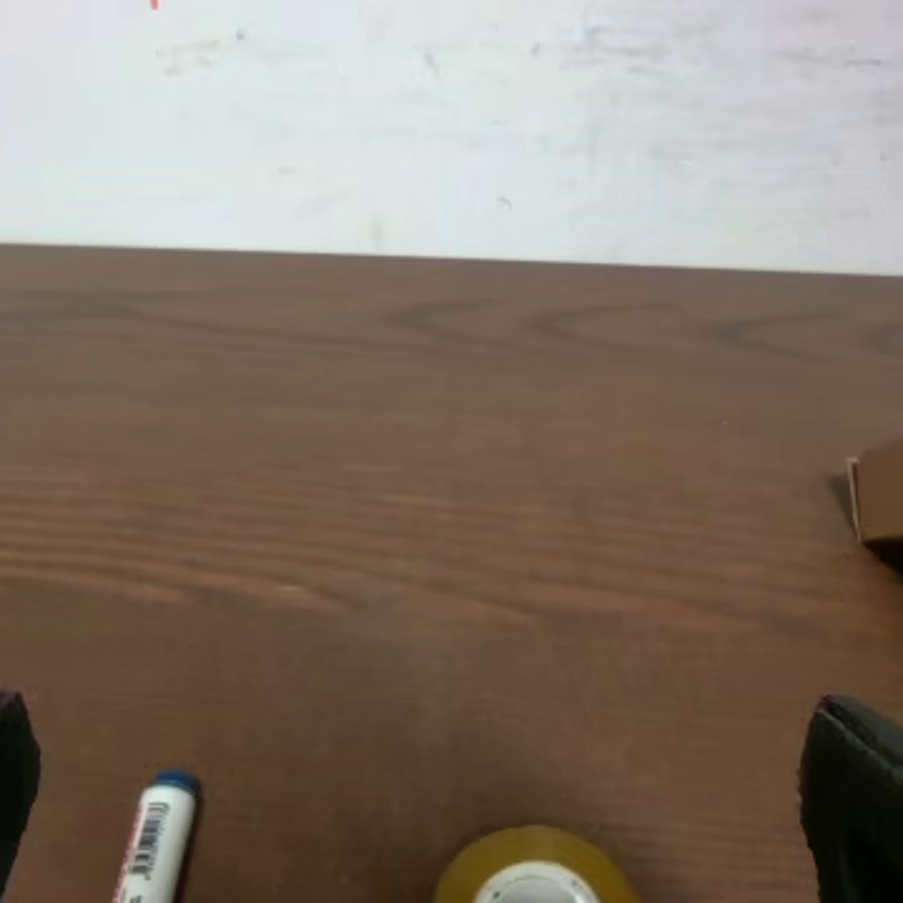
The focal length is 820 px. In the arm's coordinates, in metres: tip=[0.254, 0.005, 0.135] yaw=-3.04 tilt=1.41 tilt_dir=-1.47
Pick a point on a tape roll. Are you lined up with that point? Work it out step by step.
Tape roll: at (535, 864)
Spot straight below the gripper: below the picture
Offset right in the picture: about 0.037 m
Offset up in the picture: about 0.054 m
Picture right, in the arm's axes = (cos(yaw), sin(yaw)) = (cos(-3.04), sin(-3.04)) = (-0.995, -0.101)
Picture up, in the arm's axes = (-sin(yaw), cos(yaw)) = (0.101, -0.995)
Move = offset right * picture right + offset up * picture up = 0.037 * (-0.995, -0.101) + 0.054 * (0.101, -0.995) = (-0.031, -0.057) m
Target = tip + move = (0.254, 0.005) + (-0.031, -0.057) = (0.223, -0.052) m
Length of the move = sqrt((-0.031)^2 + (-0.057)^2) = 0.065 m
Lined up (within 0.02 m)? 0.065 >= 0.02, so no
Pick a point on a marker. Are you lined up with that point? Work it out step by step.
Marker: at (156, 849)
Spot straight below the gripper: below the picture
Offset right in the picture: about -0.065 m
Offset up in the picture: about 0.058 m
Picture right, in the arm's axes = (cos(yaw), sin(yaw)) = (cos(-3.04), sin(-3.04)) = (-0.995, -0.101)
Picture up, in the arm's axes = (-sin(yaw), cos(yaw)) = (0.101, -0.995)
Move = offset right * picture right + offset up * picture up = -0.065 * (-0.995, -0.101) + 0.058 * (0.101, -0.995) = (0.071, -0.051) m
Target = tip + move = (0.254, 0.005) + (0.071, -0.051) = (0.325, -0.046) m
Length of the move = sqrt(0.071^2 + (-0.051)^2) = 0.087 m
Lined up (within 0.02 m)? 0.087 >= 0.02, so no
